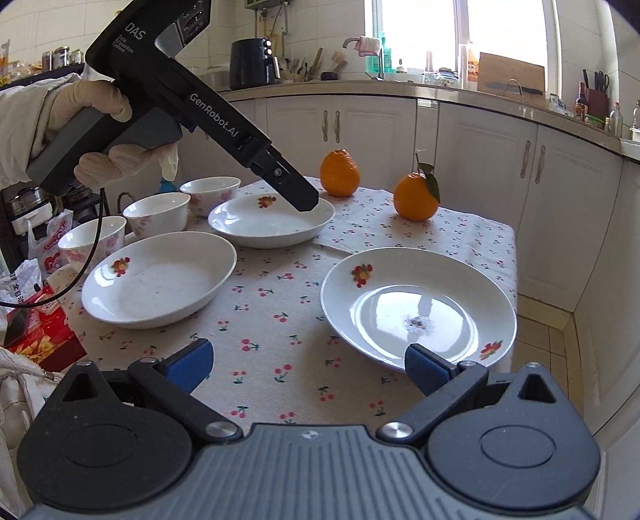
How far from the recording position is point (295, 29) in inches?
56.90

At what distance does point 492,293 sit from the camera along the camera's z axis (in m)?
0.256

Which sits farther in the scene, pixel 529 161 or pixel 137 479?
pixel 529 161

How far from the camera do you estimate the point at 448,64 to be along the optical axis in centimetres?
115.1

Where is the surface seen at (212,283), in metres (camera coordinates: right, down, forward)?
(-0.106, 0.009, 0.311)

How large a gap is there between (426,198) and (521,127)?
736mm

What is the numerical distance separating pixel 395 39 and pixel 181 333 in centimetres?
184.0

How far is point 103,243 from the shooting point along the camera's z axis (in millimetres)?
317

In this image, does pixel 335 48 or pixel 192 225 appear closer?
pixel 192 225

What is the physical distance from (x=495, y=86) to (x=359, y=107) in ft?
2.333

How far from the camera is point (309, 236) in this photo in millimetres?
381

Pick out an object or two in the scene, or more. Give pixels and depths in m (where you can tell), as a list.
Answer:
- red box [36,336]
- stained plate [415,312]: 0.274 m

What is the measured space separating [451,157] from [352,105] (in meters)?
0.457

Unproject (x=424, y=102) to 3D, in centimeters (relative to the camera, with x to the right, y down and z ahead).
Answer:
(42.7, -64.1, 91.6)

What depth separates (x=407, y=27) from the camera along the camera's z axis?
3.927 feet

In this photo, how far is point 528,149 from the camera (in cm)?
77.0

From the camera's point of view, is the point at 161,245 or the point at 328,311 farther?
the point at 161,245

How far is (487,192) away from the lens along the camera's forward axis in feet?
3.100
